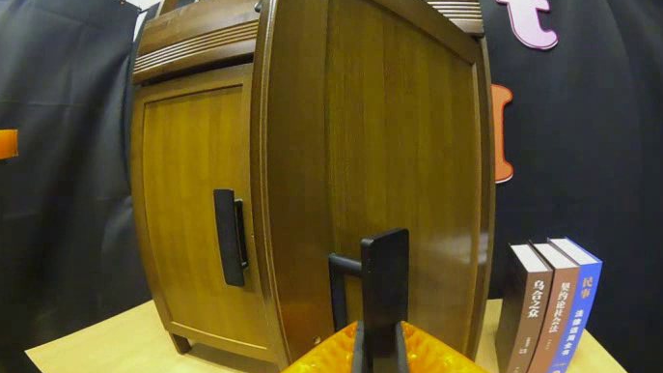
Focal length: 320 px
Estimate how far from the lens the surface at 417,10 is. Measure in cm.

21.4 cm

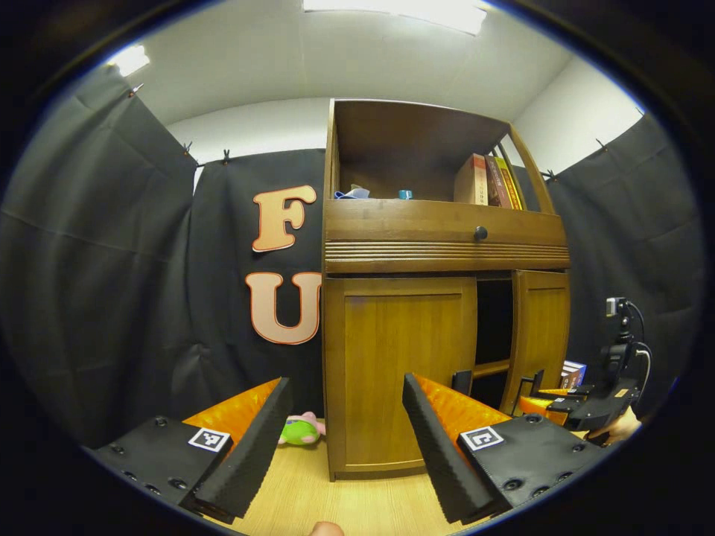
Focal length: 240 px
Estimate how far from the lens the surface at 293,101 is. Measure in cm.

163.3 cm

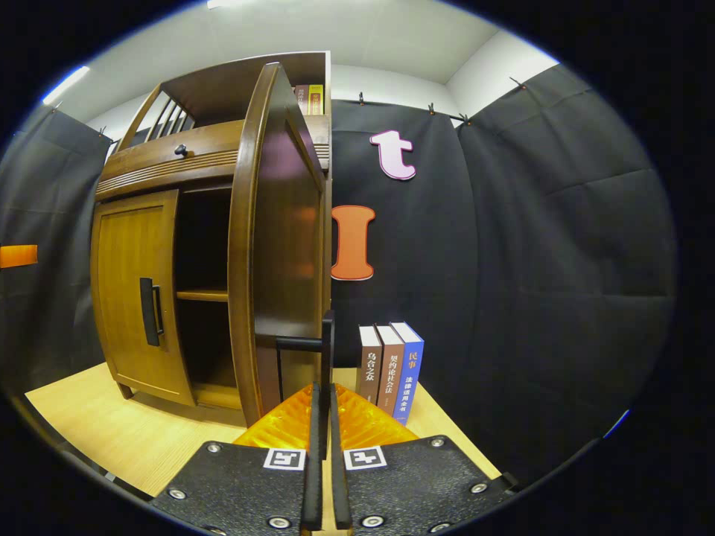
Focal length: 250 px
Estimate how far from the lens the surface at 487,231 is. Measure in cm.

89.7 cm

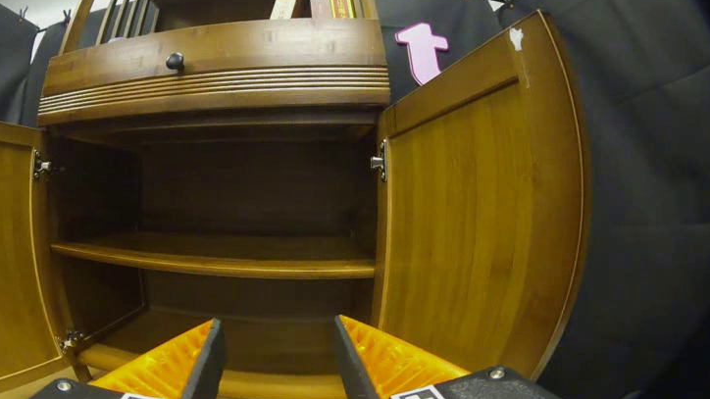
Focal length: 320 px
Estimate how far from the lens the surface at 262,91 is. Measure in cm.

36.2 cm

